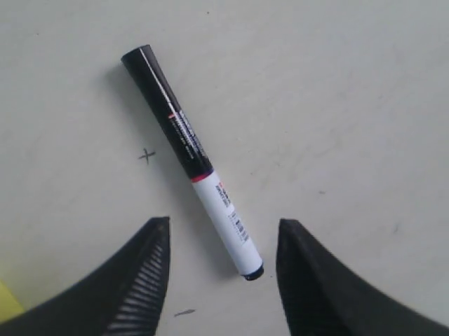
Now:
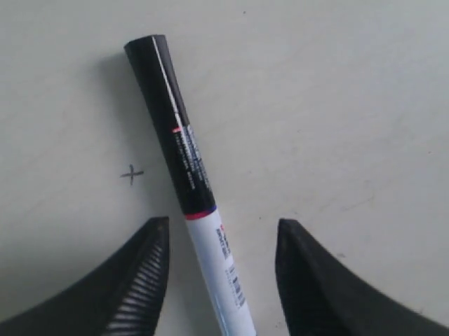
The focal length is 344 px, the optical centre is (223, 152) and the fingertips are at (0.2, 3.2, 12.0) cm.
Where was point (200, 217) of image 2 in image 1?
[202, 179]
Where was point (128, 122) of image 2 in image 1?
[135, 116]
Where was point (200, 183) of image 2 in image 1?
[197, 153]
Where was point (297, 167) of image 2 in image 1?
[274, 128]
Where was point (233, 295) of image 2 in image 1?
[238, 234]
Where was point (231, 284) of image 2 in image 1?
[234, 226]
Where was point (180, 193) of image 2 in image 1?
[184, 163]
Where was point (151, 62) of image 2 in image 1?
[143, 68]
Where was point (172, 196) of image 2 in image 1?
[179, 166]
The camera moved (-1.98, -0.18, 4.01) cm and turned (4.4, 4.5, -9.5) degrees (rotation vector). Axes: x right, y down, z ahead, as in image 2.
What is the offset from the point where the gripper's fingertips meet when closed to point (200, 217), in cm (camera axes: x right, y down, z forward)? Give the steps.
Same point in image 1: (202, 179)
Lens distortion: small
Without the rotation = (202, 179) rotated by (-4.4, -4.5, 9.5) degrees = (168, 200)
Disparity in x = 168 - 200 = -32 px
Pixels from centre = 168 - 223 = -55 px
Depth = (focal length * move right - pixels from centre * move ahead) / disparity = (344 * (-1.98) - (-55) * 4.01) / (-32) = (-681.12 - (-220.55)) / (-32) = -460.57 / (-32) = 14.4 cm
Right of the camera = (x - centre x) * depth / focal length = (200 - 223) * 14.4 / 344 = -1.0 cm
Down from the camera = (y - centre y) * depth / focal length = (217 - 152) * 14.4 / 344 = 2.7 cm
Offset = (right, down, depth) - fingertips = (-1.0, 2.7, 14.4) - (0.2, 3.2, 12.0) = (-1.2, -0.5, 2.4) cm
Would closing now pinch that exact spot? no
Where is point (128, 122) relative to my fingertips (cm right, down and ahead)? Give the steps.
Same point in image 1: (135, 116)
Lens distortion: small
Without the rotation = (135, 116) rotated by (-4.4, -4.5, 9.5) degrees = (112, 125)
Disparity in x = 112 - 128 = -16 px
Pixels from centre = 112 - 223 = -111 px
Depth = (focal length * move right - pixels from centre * move ahead) / disparity = (344 * (-1.98) - (-111) * 4.01) / (-16) = (-681.12 - (-445.11)) / (-16) = -236.01 / (-16) = 14.8 cm
Right of the camera = (x - centre x) * depth / focal length = (128 - 223) * 14.8 / 344 = -4.1 cm
Down from the camera = (y - centre y) * depth / focal length = (122 - 152) * 14.8 / 344 = -1.3 cm
Offset = (right, down, depth) - fingertips = (-4.1, -1.3, 14.8) - (0.2, 3.2, 12.0) = (-4.3, -4.5, 2.8) cm
Would closing now pinch that exact spot? no
